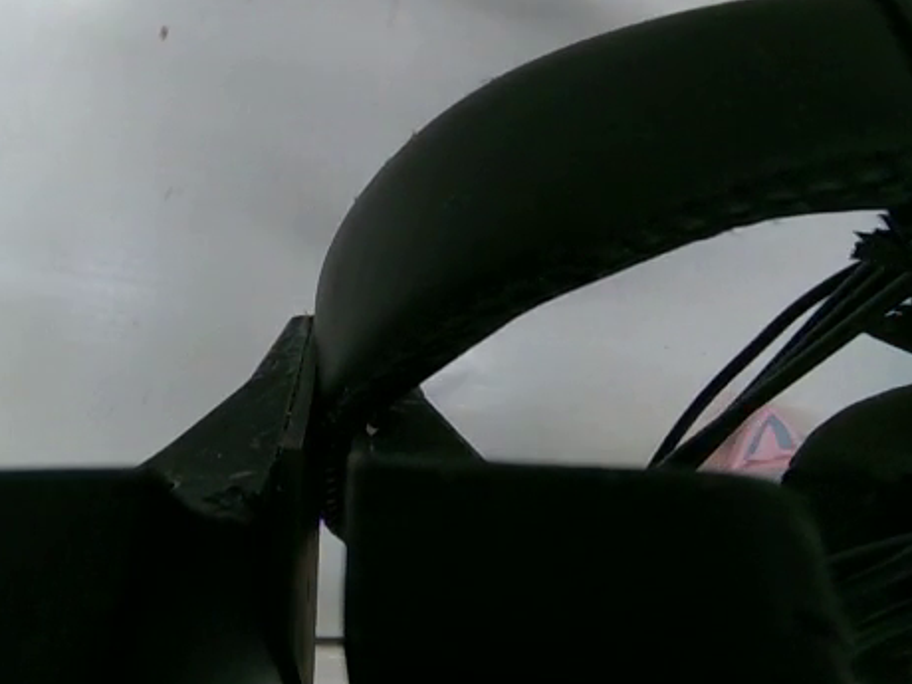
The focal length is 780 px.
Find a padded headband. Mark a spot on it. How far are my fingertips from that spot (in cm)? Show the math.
Where the fingertips would meet: pixel (347, 340), depth ~ 14.9 cm
Padded headband: pixel (671, 131), depth ~ 7.0 cm
Forward = object depth - fingertip depth = 7.0 - 14.9 = -7.9 cm
Right of the fingertips ~ 3.2 cm
Down from the fingertips ~ -2.8 cm
Total distance = sqrt(forward**2 + right**2 + down**2) = sqrt((-7.9)**2 + 3.2**2 + (-2.8)**2) = 9.0 cm
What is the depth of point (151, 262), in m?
0.374
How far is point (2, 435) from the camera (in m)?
0.387
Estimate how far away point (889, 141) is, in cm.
6.3
